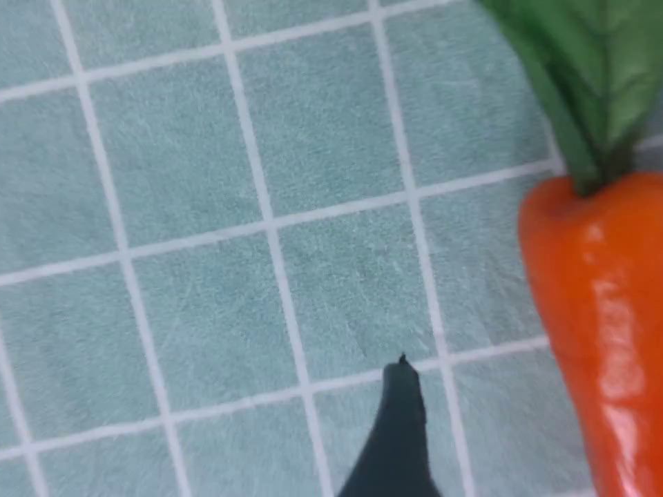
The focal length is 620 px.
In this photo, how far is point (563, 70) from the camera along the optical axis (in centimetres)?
14.4

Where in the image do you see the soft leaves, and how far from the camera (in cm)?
[595, 76], 13.9 cm

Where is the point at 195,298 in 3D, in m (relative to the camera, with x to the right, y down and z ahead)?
(-0.038, 0.014, 0.176)

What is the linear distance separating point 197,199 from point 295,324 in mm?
44

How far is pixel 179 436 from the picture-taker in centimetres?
18.0

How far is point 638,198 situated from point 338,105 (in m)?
0.079

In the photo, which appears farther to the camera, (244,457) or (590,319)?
(244,457)

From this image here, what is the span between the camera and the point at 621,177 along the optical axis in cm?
14.5

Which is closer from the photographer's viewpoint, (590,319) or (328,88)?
(590,319)

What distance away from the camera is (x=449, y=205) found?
0.176 meters

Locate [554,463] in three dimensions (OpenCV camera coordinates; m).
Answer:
(0.066, 0.063, 0.184)

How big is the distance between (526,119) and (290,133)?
0.065m

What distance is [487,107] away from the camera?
0.571 feet

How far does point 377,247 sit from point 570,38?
71mm

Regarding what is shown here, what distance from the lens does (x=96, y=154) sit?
0.564 ft

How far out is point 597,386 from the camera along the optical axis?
0.155 metres

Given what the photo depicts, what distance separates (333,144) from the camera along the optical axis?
0.173 m
